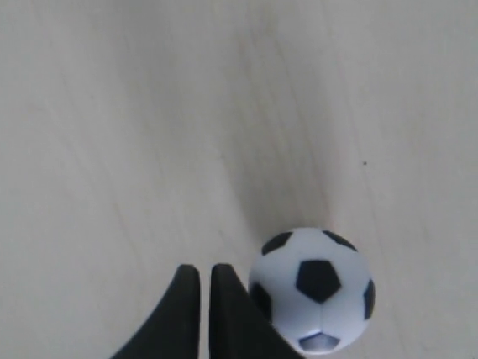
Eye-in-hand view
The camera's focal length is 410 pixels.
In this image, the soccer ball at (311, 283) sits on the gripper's right.
